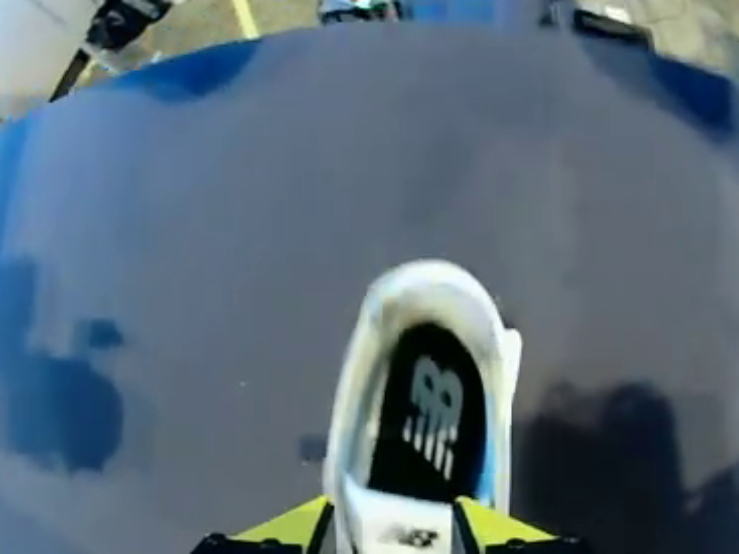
Query: checking depth order, point <105, 482> or point <552, 516> nearer the camera? Use a full sentence.
Result: Measured from the camera, the closer of point <105, 482> and point <552, 516> is point <552, 516>.
Query: checking depth order, point <238, 146> or point <323, 444> nearer the camera? Use a full sentence.
Result: Measured from the camera, the closer of point <238, 146> and point <323, 444> is point <323, 444>.
Query: checking depth order, point <518, 250> or point <200, 21> nearer the camera? Use a full sentence.
Result: Measured from the camera, the closer of point <518, 250> and point <200, 21> is point <518, 250>.
Query: Point <105, 482> from point <578, 256>, distance in inches? A rough figure will do. Tell me briefly.
Result: Straight-line distance, point <105, 482> to point <578, 256>: 16 in.
Query: depth of point <578, 256>
(Unit: inches) A rough figure will do. Use a full sentence.
Result: The estimated depth of point <578, 256> from the camera is 10 in.
Query: In three-dimensional space, how far apart are point <200, 21> and point <552, 516> in inches? A rough figure will do. Use a full sentence.
Result: The actual distance between point <200, 21> and point <552, 516> is close to 81 in.
